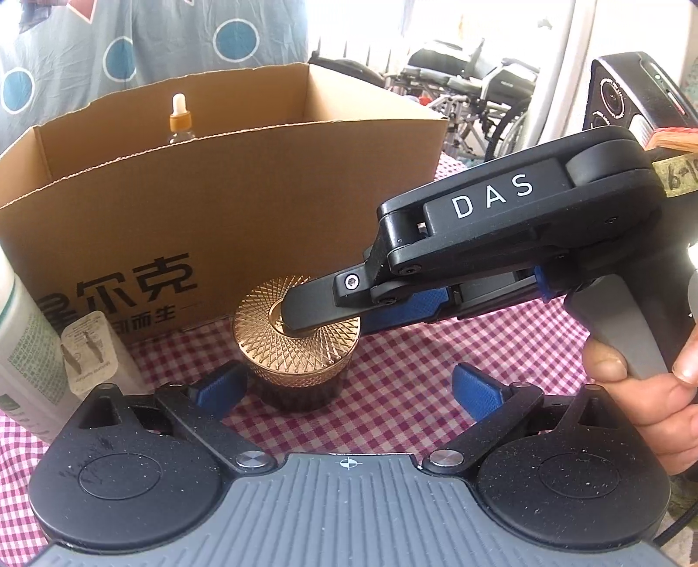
Is the spot at column 237, row 206 nearer to the camera than the spot at column 205, row 286, or the other way round?
a. the spot at column 205, row 286
b. the spot at column 237, row 206
Answer: b. the spot at column 237, row 206
Which has the larger depth value, the spot at column 289, row 15 or the spot at column 288, row 377?
a. the spot at column 288, row 377
b. the spot at column 289, row 15
Answer: b. the spot at column 289, row 15
Report the depth value at the spot at column 400, row 161.
a. 17.2 centimetres
b. 9.2 centimetres
Answer: a. 17.2 centimetres
Looking at this photo, what's the depth of the spot at column 337, row 353?
a. 8.5 centimetres
b. 12.9 centimetres
Answer: b. 12.9 centimetres
I need the actual distance from the spot at column 400, row 161 to the spot at column 259, row 81, not the on-screen one.
a. 20.8 centimetres
b. 42.4 centimetres
Answer: a. 20.8 centimetres
